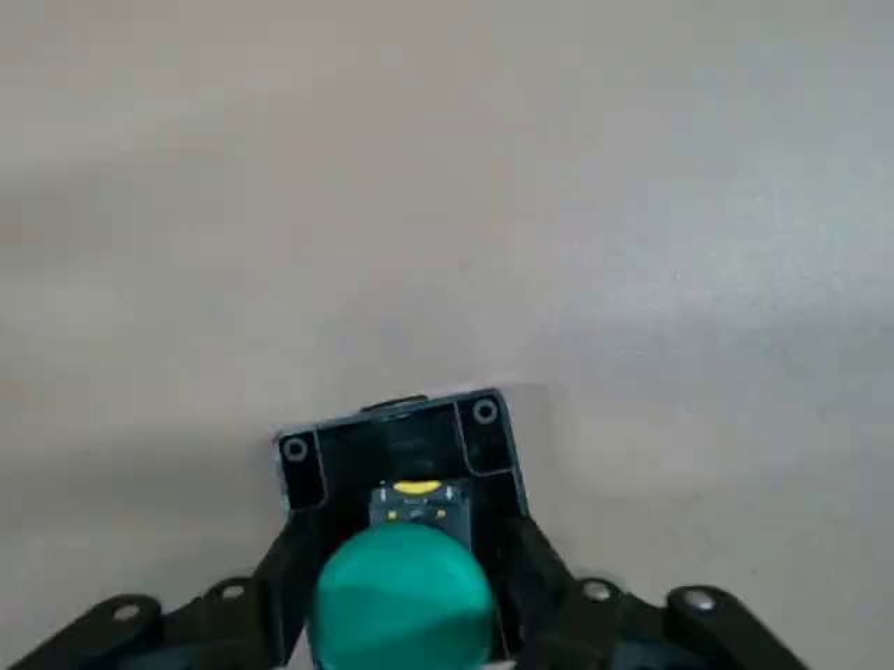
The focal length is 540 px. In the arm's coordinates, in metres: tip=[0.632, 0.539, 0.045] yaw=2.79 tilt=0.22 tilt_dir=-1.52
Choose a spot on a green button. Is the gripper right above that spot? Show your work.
Green button: pixel (401, 600)
Spot straight below the gripper: (419, 526)
Offset right in the image ≈ 0.001 m
Offset up in the image ≈ -0.007 m
Image right, in the arm's axes = (cos(yaw), sin(yaw)) = (cos(2.79), sin(2.79)) = (-0.939, 0.344)
Image up, in the arm's axes = (-sin(yaw), cos(yaw)) = (-0.344, -0.939)
Move = offset right · image right + offset up · image up = 0.001 · (-0.939, 0.344) + (-0.007) · (-0.344, -0.939) = (0.001, 0.007) m
Target = tip + move = (0.632, 0.539) + (0.001, 0.007) = (0.633, 0.546) m
Distance to move = √(0.001² + 0.007²) = 0.007 m
Lined up (within 0.02 m)? 0.007 < 0.02, so yes
